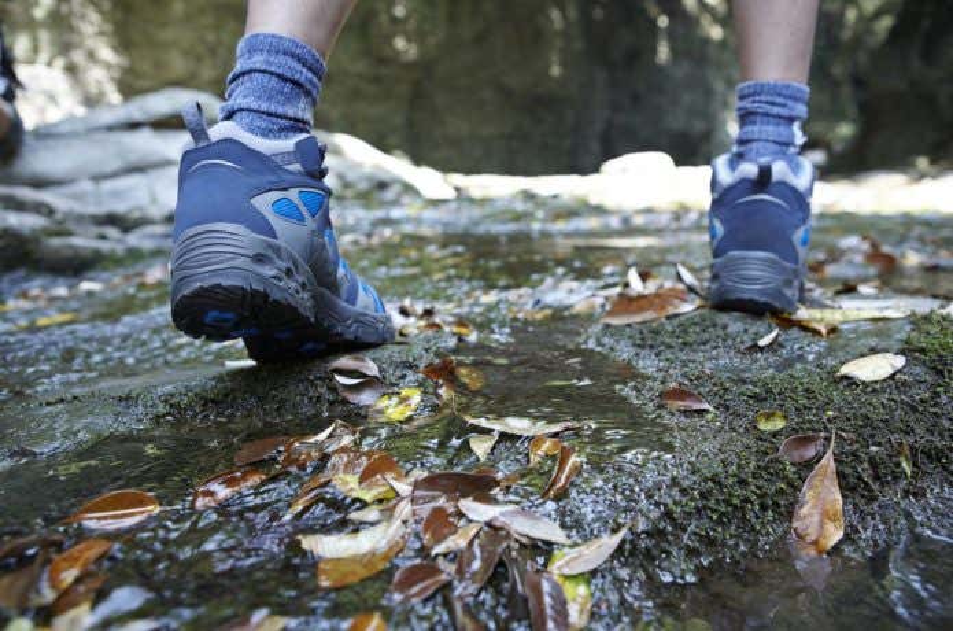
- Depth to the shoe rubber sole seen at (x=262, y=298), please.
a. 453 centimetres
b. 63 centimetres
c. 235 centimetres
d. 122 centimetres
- b
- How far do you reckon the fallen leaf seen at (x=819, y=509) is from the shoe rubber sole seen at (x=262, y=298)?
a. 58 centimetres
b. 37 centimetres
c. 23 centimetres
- b
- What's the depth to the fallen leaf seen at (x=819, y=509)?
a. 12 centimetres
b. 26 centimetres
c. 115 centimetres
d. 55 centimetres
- d
